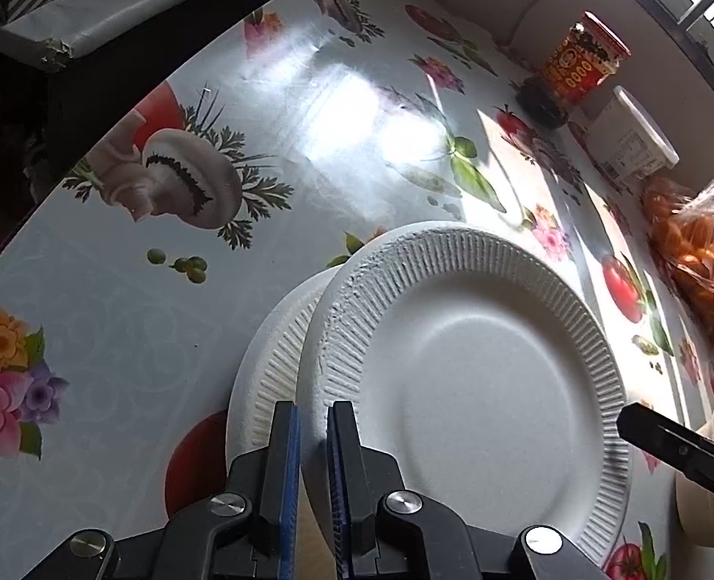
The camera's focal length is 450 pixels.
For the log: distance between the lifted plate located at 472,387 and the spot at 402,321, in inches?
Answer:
1.6 in
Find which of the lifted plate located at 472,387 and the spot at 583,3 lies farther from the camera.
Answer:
the spot at 583,3
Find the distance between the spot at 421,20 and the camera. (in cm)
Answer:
44.6 cm
